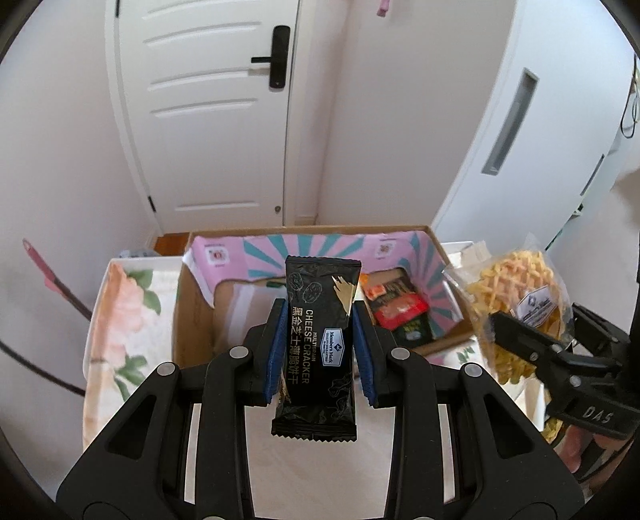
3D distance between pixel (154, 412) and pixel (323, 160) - 46.9 inches
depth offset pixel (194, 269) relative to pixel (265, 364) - 6.7 inches
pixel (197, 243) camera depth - 10.3 inches
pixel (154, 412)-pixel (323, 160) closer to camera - Pixel (154, 412)
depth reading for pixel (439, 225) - 16.0 inches
